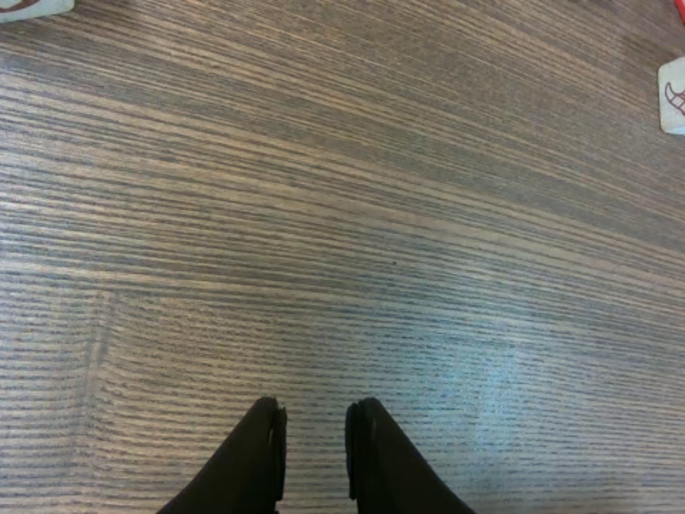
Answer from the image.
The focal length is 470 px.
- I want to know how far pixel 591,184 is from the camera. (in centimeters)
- approx. 18.9 cm
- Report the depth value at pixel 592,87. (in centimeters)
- approx. 19.2 cm
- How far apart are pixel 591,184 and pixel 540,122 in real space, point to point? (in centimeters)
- approx. 3.5 cm
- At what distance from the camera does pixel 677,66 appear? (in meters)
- approx. 0.201 m
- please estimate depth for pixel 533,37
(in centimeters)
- approx. 17.9 cm
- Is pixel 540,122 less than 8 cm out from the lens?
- no
